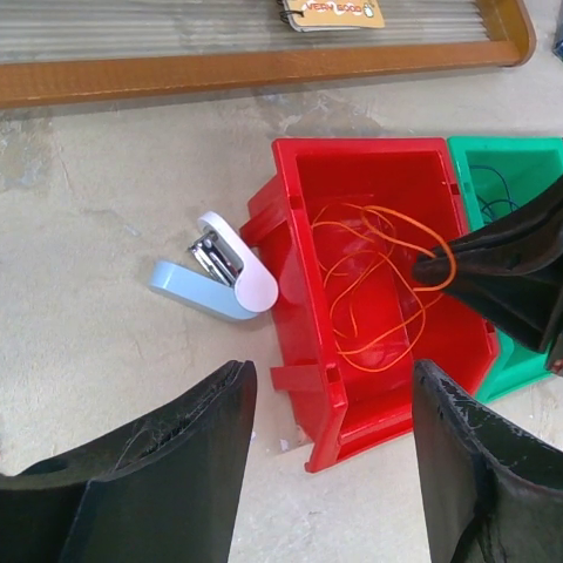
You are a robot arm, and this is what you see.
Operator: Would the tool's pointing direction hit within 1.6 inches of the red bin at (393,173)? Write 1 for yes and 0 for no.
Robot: 0
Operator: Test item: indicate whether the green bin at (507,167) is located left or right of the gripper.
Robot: Right.
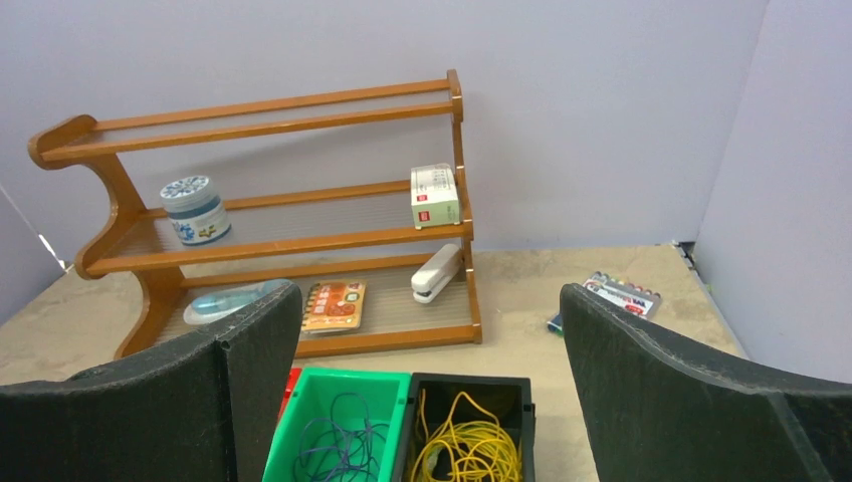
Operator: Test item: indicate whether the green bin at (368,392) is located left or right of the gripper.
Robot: Left.
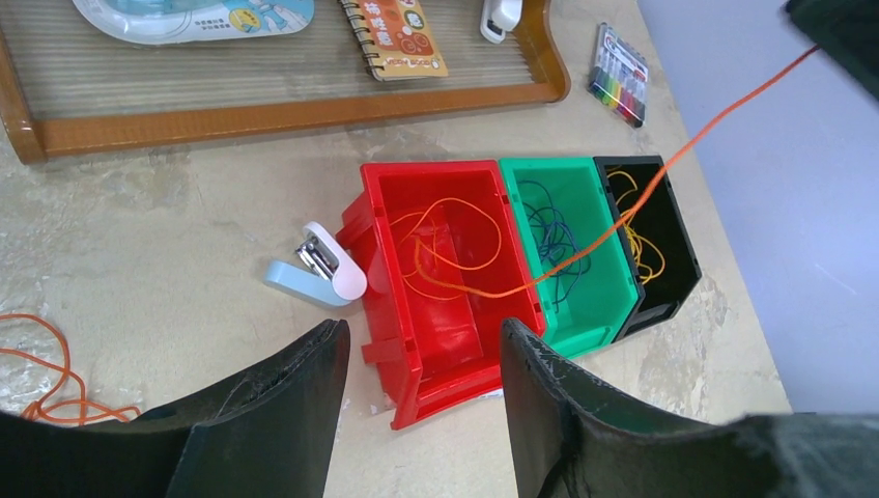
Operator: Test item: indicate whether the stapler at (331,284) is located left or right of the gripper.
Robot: Left.
